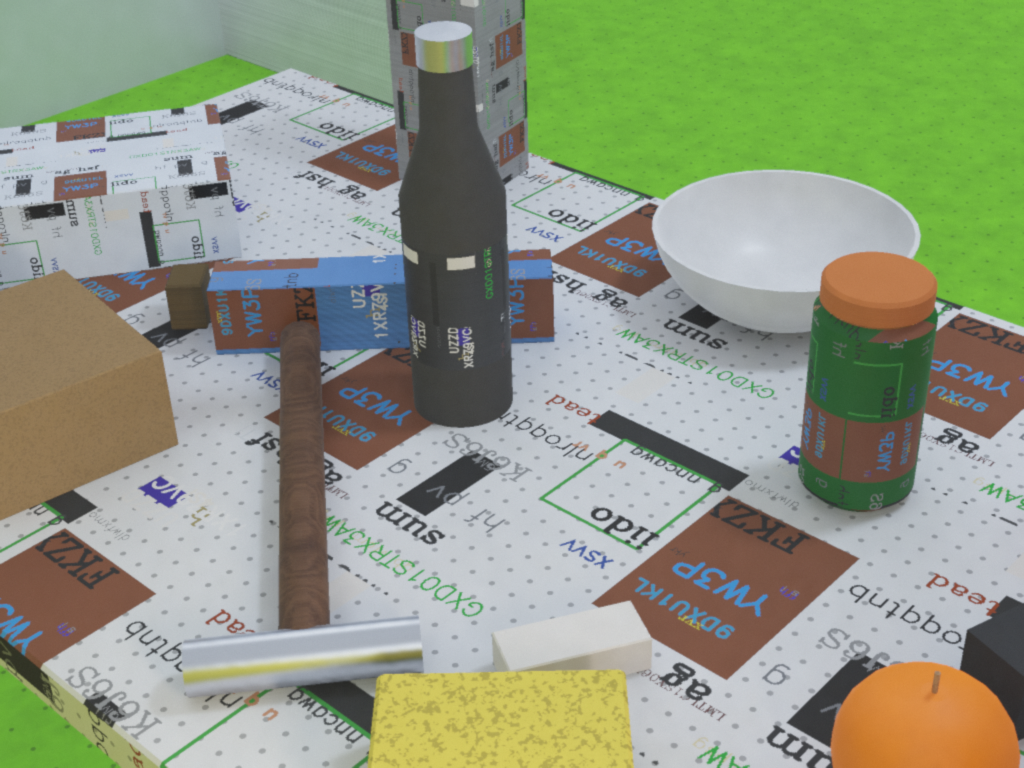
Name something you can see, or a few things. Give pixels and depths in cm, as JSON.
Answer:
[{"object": "bowl", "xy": [772, 241], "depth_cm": 103.8}]

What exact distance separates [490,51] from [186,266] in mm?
274

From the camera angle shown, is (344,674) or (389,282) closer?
(344,674)

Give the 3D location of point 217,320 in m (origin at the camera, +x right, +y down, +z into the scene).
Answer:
(-0.185, -0.040, 0.948)

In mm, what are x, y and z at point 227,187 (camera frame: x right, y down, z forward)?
(-197, -136, 1041)

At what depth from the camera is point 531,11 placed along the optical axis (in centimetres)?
397.0

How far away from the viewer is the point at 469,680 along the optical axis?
65.4cm

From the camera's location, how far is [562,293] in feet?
3.334

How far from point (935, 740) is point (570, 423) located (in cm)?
34.8

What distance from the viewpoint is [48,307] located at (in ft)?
2.914

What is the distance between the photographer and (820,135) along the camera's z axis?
325.7 centimetres

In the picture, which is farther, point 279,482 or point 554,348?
point 554,348

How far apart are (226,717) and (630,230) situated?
0.523 metres

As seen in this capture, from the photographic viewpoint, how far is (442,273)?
0.831 metres

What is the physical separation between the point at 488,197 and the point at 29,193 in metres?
0.381

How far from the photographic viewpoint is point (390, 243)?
108.4cm

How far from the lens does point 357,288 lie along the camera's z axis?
3.077 feet

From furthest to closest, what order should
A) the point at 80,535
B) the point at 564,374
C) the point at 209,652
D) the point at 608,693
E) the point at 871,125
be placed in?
1. the point at 871,125
2. the point at 564,374
3. the point at 80,535
4. the point at 209,652
5. the point at 608,693
